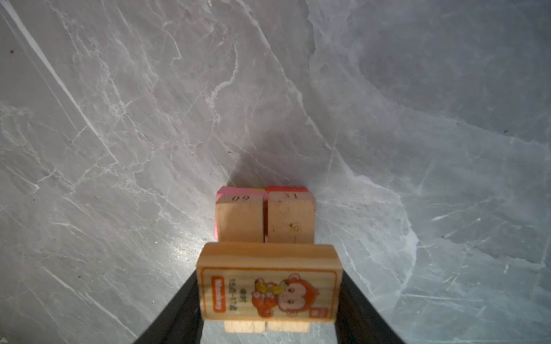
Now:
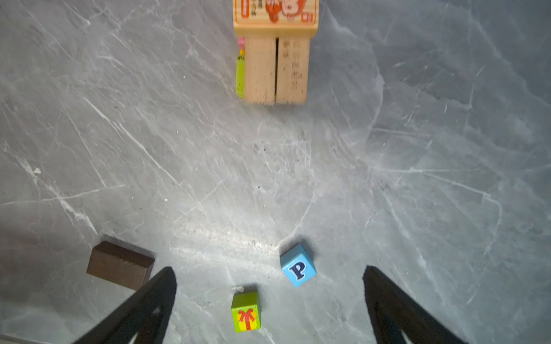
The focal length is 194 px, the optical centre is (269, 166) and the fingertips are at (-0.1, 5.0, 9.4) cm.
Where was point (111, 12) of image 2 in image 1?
[62, 174]
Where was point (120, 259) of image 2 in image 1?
out of view
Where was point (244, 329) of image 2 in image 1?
out of view
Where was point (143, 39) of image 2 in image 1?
[103, 202]
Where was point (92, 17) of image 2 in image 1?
[40, 181]
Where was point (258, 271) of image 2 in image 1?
out of view
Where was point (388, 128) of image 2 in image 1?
[423, 293]
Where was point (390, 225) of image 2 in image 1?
out of view
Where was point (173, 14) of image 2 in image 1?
[136, 172]
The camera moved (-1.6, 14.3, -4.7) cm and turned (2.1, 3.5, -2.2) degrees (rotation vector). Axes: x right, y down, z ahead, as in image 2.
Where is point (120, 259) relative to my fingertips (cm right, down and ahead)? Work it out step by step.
Same point in image 1: out of view, so can't triangulate
Depth by eye ≈ 20.5 cm
Right of the camera ≈ -15.9 cm
Down from the camera ≈ 9.3 cm
From the fingertips = (right, down, depth) - fingertips = (-15.9, 9.3, 20.5) - (-0.1, 5.0, 9.4) = (-15.8, 4.3, 11.1) cm
Between the fingers? no
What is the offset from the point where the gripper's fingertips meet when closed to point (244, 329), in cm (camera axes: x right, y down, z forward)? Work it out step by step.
Same point in image 1: out of view, so can't triangulate
Depth by eye ≈ 21.2 cm
Right of the camera ≈ -2.7 cm
Down from the camera ≈ 16.7 cm
From the fingertips = (right, down, depth) - fingertips = (-2.7, 16.7, 21.2) - (-0.1, 5.0, 9.4) = (-2.6, 11.7, 11.8) cm
Between the fingers? no
